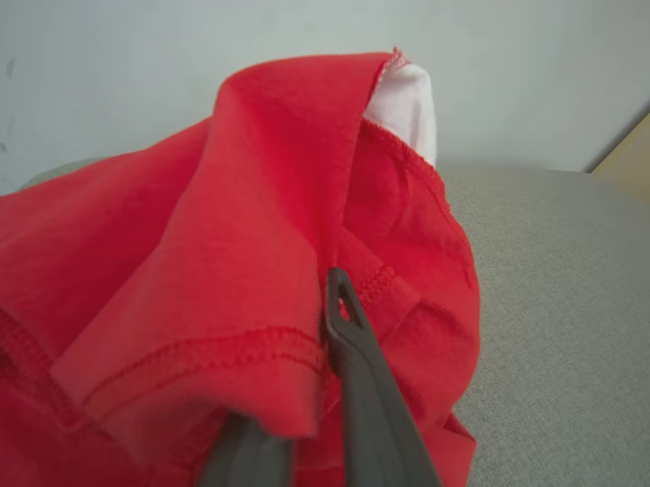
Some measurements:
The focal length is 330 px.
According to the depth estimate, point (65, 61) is 32.2 centimeters from the camera.
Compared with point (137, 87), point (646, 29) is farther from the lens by 10.8 centimeters.
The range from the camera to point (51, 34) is 30.3 centimeters.
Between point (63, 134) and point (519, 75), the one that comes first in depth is point (63, 134).
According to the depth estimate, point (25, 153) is 36.9 centimeters from the camera.
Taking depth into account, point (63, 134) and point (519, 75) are 60.5 centimeters apart.
